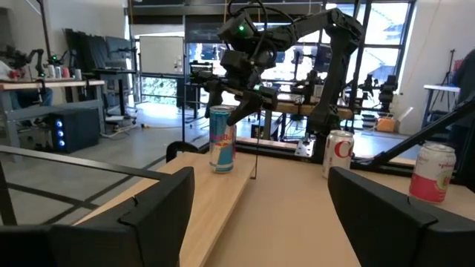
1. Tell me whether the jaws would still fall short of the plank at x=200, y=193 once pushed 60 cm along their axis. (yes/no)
No.
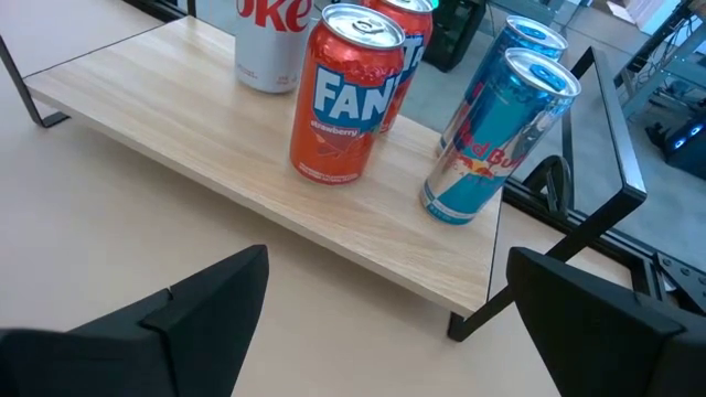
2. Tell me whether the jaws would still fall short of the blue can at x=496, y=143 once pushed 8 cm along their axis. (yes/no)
Yes.
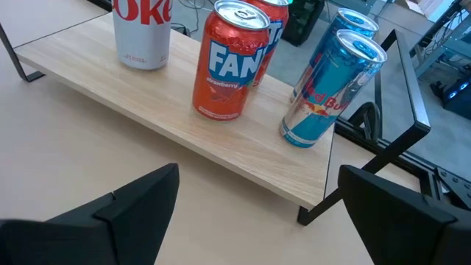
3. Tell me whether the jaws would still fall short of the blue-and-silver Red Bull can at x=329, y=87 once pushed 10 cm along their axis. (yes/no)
Yes.
